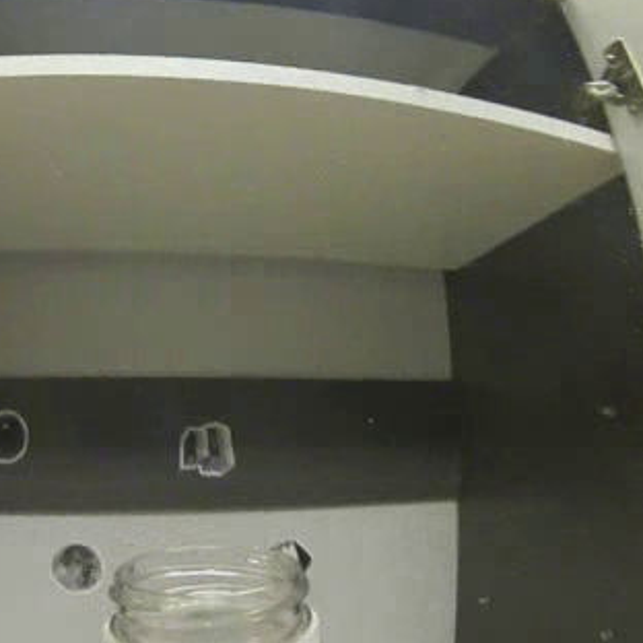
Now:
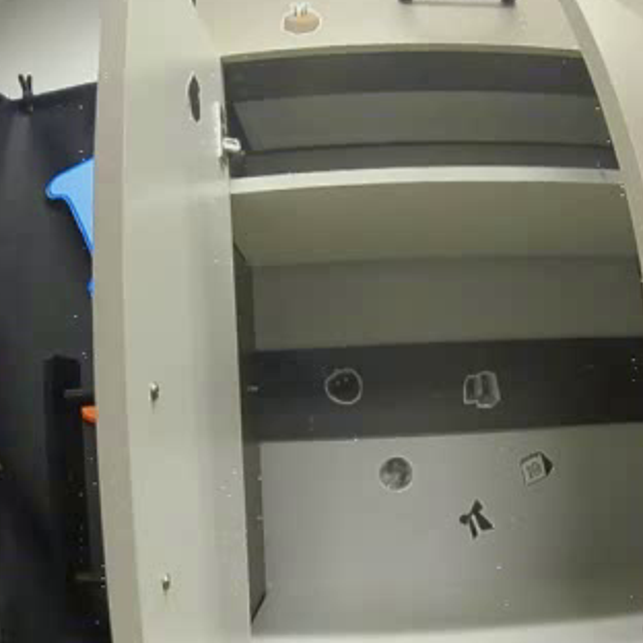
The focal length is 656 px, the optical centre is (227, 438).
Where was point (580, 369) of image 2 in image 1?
[353, 425]
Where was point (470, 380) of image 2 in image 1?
[191, 435]
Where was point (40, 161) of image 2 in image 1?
out of view
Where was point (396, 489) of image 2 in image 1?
[76, 589]
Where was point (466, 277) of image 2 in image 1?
[197, 282]
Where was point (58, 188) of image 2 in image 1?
out of view
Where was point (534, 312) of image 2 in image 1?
[294, 337]
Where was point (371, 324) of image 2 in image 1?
[47, 345]
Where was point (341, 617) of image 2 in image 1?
out of view
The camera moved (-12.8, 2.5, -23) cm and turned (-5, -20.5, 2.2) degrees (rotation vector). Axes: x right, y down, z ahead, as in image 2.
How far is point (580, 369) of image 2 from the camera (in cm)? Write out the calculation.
Match in image 1: (353, 425)
Lens distortion: too large to triangulate
Depth by eye ≈ 68.0 cm
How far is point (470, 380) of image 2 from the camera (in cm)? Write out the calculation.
Match in image 1: (191, 435)
Lens distortion: too large to triangulate
Depth by eye ≈ 70.3 cm
